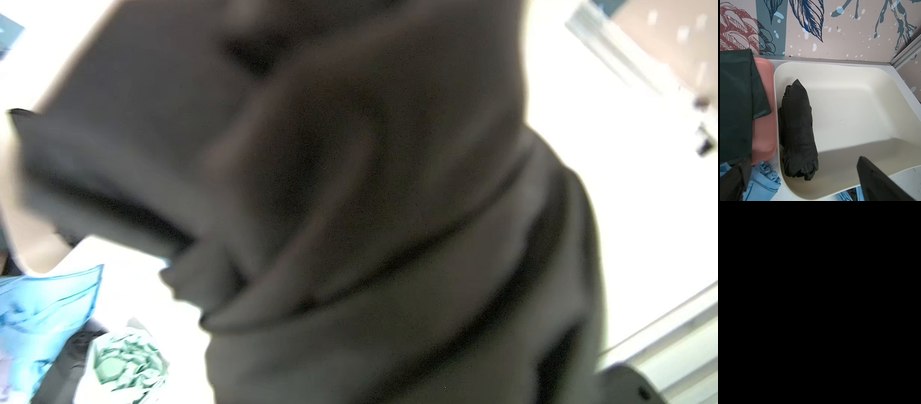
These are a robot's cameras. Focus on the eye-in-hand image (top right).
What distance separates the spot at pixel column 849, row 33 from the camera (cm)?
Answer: ~44.7 cm
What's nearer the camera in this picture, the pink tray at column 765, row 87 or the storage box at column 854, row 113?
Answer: the pink tray
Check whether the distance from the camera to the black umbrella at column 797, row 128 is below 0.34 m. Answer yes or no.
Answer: yes
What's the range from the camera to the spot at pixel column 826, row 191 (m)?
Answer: ~0.182 m
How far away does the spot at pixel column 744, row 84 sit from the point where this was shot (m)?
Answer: ~0.257 m
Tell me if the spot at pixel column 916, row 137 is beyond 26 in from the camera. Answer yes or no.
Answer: no
